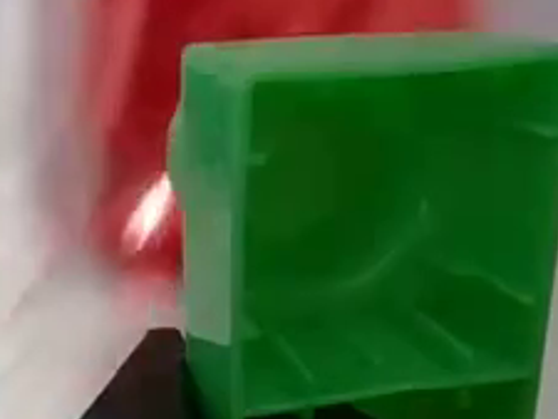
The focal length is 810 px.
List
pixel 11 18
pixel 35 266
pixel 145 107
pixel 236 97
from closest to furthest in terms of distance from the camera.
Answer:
pixel 236 97, pixel 145 107, pixel 35 266, pixel 11 18

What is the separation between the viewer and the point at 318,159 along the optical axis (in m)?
0.084

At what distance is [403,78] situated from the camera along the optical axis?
0.272ft

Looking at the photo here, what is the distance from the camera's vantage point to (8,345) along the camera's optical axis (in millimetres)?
282

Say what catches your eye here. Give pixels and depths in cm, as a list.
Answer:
- green block (375, 246): 9.0 cm

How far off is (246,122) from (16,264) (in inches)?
9.51

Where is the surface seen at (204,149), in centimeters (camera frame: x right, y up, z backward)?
(-0.8, 0.6, -8.3)

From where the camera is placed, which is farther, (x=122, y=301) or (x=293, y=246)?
(x=122, y=301)

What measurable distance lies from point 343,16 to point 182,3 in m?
0.059

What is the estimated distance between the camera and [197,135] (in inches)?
3.34

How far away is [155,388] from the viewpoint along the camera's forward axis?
0.272 ft

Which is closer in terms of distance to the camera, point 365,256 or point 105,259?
point 365,256

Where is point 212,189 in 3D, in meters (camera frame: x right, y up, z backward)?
(-0.007, 0.002, -0.081)

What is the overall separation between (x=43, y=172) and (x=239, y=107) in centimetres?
25.5

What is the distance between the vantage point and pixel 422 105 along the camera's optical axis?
8.5 centimetres

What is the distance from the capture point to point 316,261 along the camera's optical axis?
0.088 m

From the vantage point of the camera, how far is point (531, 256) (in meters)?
0.090

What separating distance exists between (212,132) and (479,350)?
3.8cm
